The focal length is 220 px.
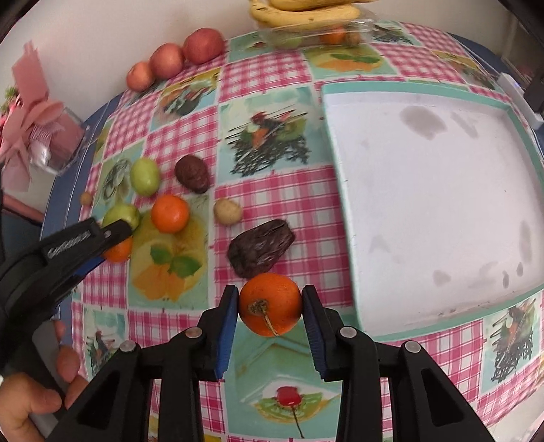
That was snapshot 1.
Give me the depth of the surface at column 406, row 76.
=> 201 millimetres.
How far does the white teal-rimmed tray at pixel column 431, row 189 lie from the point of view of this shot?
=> 160 millimetres.
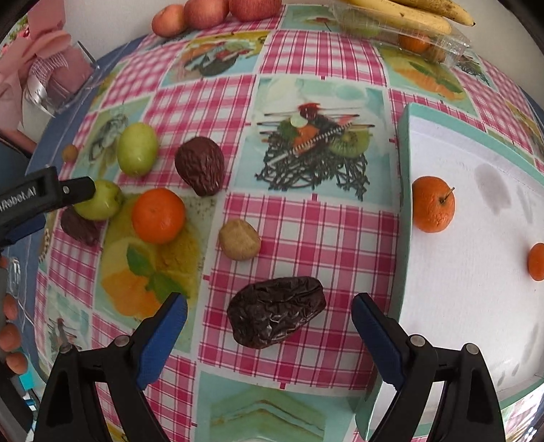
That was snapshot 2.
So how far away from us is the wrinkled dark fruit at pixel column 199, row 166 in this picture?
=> 134 millimetres.
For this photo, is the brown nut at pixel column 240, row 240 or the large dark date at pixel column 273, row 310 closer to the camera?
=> The large dark date.
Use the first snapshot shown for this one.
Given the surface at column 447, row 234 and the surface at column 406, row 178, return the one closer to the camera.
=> The surface at column 447, row 234.
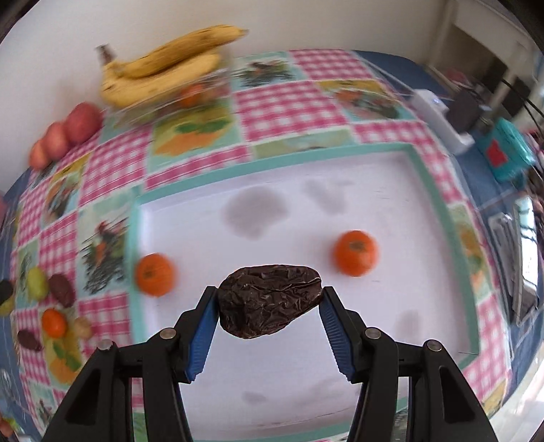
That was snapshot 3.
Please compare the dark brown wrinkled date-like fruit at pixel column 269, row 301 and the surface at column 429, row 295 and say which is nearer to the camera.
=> The dark brown wrinkled date-like fruit at pixel column 269, row 301.
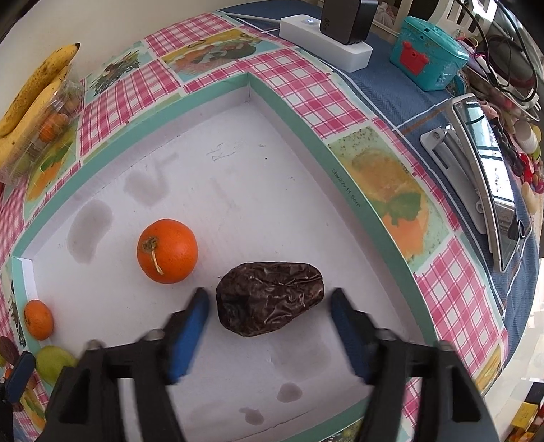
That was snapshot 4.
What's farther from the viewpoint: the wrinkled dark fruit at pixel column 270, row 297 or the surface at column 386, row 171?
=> The surface at column 386, row 171.
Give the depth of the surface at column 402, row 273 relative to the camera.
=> 104 millimetres.
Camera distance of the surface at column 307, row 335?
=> 116 millimetres.
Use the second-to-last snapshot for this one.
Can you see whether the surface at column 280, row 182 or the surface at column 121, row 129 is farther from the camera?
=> The surface at column 121, row 129.
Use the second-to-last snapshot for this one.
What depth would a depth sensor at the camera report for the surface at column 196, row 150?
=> 227 millimetres.
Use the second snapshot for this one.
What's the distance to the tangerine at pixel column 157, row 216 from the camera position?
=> 126 millimetres.
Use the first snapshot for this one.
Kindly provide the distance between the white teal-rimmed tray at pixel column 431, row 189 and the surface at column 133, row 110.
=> 470 millimetres.
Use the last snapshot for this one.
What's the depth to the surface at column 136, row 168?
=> 147 millimetres.
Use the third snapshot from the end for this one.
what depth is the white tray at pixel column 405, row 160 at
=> 119 millimetres.
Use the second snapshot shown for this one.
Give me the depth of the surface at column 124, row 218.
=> 163 millimetres.
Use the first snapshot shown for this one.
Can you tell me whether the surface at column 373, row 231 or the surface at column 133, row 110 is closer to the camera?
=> The surface at column 373, row 231.
